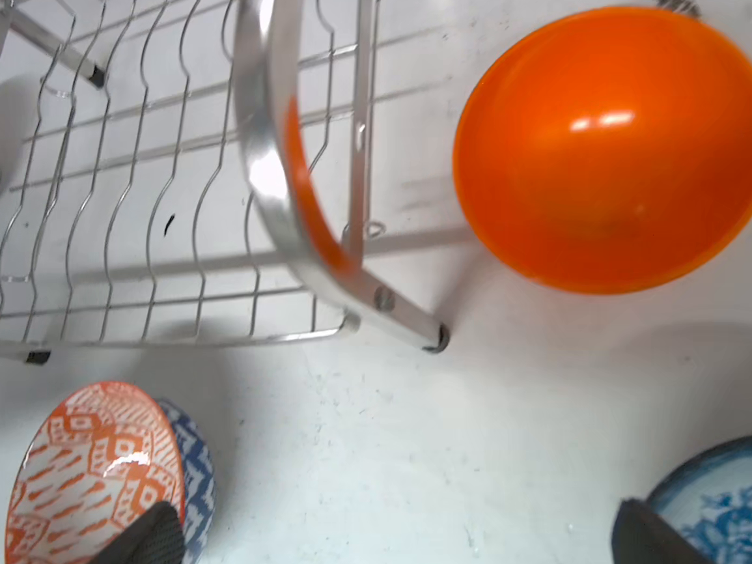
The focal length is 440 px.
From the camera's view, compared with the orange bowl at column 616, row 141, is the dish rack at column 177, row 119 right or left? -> Left.
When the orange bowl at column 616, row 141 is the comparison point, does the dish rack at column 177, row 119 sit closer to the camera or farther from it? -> Farther.
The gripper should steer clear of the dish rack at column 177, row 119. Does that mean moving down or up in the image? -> Down.
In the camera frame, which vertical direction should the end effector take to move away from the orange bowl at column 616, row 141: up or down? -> Down.
